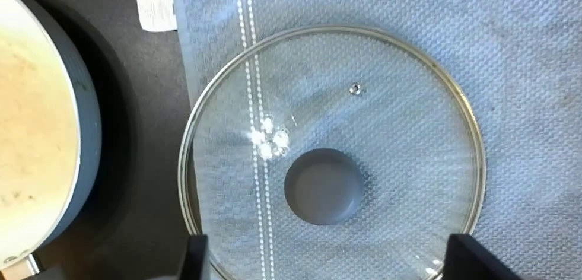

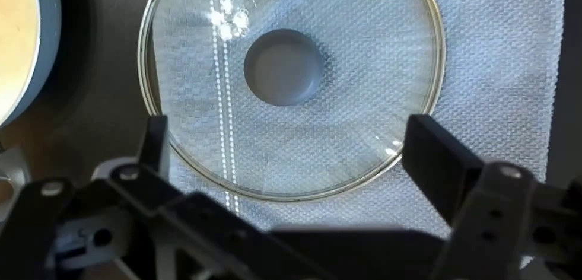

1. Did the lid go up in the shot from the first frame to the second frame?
Yes.
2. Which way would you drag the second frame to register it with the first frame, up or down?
Down.
